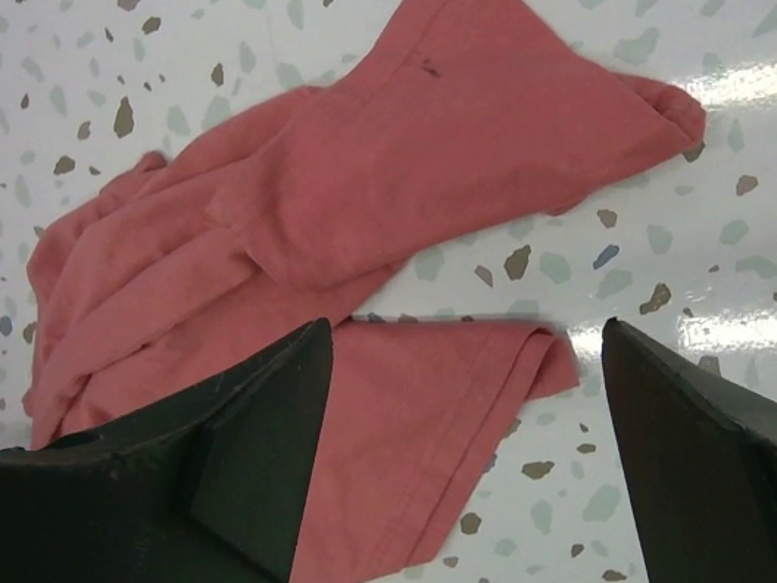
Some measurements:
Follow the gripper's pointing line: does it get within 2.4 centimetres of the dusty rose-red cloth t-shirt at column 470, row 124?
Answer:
no
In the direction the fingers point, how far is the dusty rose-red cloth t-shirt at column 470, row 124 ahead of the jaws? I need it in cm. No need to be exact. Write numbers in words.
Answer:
fifteen centimetres
